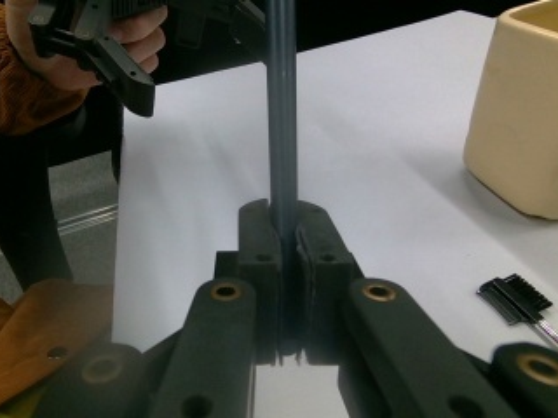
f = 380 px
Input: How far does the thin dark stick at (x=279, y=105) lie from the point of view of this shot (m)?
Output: 0.085 metres.
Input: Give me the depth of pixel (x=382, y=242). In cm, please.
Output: It's 25.5 centimetres away.
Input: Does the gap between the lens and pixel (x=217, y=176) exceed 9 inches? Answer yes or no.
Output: Yes.
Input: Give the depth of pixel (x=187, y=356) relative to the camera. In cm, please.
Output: Its depth is about 5.4 centimetres.
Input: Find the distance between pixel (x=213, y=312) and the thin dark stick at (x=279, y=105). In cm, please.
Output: Around 4.8 centimetres, point to point.
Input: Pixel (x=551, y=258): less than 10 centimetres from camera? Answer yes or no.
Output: No.
